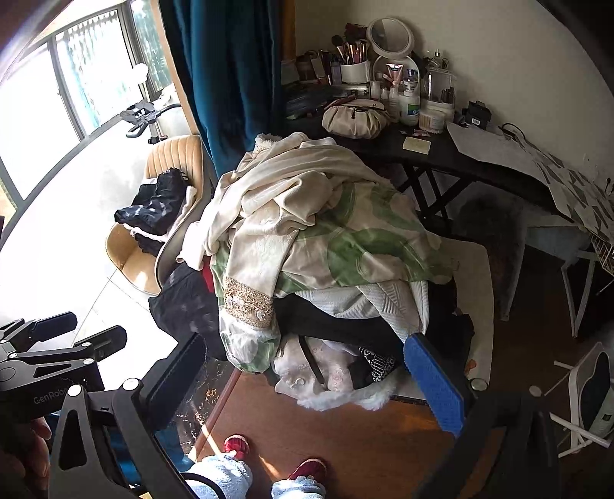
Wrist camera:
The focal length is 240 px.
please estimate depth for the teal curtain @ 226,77 18.1 inches.
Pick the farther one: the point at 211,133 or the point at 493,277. The point at 493,277.
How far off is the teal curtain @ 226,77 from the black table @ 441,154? 25.5 inches.
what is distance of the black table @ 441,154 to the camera 22.0 inches.
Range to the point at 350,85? 28.2 inches.
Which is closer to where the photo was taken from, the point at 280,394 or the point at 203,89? The point at 203,89.
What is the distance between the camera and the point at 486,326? 17.5 inches.
